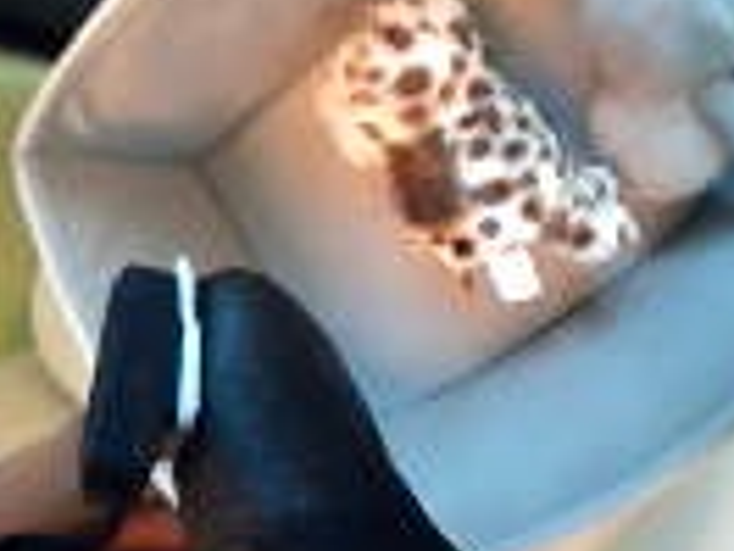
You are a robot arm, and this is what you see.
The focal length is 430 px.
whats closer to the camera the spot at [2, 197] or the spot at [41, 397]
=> The spot at [2, 197].
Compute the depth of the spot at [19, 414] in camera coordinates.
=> Depth: 14.3 inches.
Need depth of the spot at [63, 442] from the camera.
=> 15.7 inches, roughly.
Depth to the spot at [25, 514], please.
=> Close to 14.8 inches.
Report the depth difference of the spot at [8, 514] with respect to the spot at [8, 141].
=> Approximately 2.5 inches.
